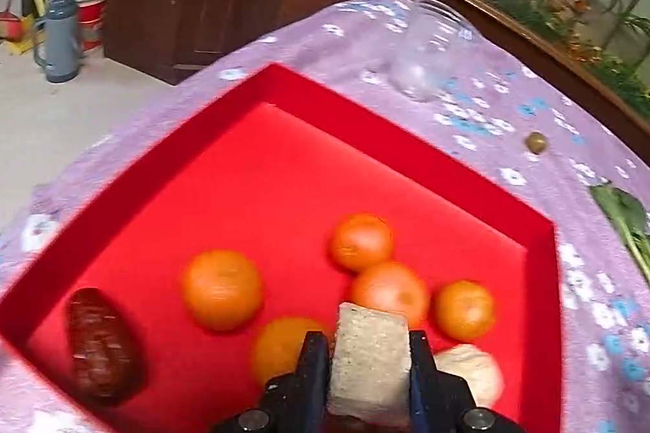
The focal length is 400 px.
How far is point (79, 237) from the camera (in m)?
0.13
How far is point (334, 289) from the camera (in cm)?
19.9
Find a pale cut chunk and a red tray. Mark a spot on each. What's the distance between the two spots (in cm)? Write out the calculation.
Pale cut chunk: pixel (368, 385), depth ~ 10.2 cm
Red tray: pixel (261, 172), depth ~ 22.8 cm
Offset across the image ~ 10.0 cm
Depth offset = 22.8 - 10.2 = 12.6 cm
Straight-line distance = sqrt(offset across the image**2 + depth offset**2) = sqrt(10.0**2 + 12.6**2) = 16.1 cm
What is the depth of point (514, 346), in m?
0.23
